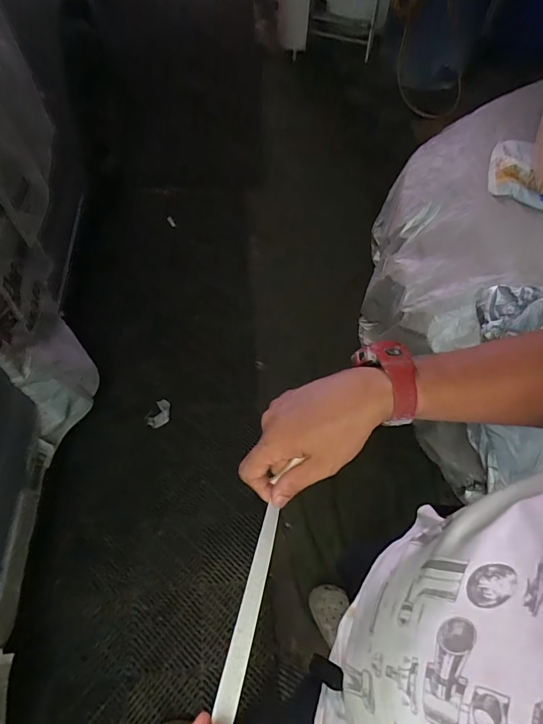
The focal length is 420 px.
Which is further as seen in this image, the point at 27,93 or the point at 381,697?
the point at 27,93

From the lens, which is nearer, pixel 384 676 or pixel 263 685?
pixel 384 676

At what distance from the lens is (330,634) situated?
3.898ft

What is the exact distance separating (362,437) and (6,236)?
3.651 ft

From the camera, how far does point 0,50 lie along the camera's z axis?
1.07 metres

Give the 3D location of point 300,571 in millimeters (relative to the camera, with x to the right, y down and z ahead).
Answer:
(95, 674, 1360)

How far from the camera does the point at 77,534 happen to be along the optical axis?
51.62 inches

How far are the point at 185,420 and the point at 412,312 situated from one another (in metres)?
0.87

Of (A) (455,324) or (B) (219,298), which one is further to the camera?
(B) (219,298)

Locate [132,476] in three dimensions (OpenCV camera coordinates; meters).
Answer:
(-0.462, 0.380, 1.410)

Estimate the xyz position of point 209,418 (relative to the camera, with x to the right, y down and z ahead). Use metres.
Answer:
(-0.232, 0.213, 1.583)

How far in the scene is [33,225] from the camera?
1.18 m

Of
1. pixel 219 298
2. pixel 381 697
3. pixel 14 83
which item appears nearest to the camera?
pixel 381 697

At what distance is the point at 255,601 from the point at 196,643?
3.390 ft

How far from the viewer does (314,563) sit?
1.37 meters

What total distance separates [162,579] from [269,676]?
15.75 inches

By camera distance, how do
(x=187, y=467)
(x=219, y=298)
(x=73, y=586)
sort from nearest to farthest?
(x=73, y=586) → (x=187, y=467) → (x=219, y=298)

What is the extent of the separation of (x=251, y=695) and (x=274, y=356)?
3.656ft

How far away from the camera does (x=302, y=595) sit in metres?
1.33

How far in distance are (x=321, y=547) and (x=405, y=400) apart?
1166 mm

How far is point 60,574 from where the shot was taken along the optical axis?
4.151 ft

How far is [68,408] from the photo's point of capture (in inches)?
52.19

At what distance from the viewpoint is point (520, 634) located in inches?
9.73
